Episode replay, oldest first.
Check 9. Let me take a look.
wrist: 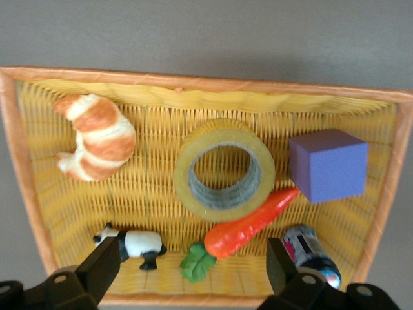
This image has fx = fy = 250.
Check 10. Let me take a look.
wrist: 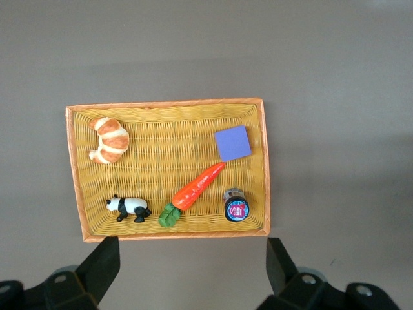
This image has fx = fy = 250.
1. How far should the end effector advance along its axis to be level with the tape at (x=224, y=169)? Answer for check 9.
Around 16.7 centimetres
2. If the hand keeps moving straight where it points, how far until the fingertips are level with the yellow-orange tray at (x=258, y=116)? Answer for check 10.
Around 34.9 centimetres
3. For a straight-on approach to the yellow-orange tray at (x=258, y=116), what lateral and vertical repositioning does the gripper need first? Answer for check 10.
11.0 centimetres to the right / 11.5 centimetres up
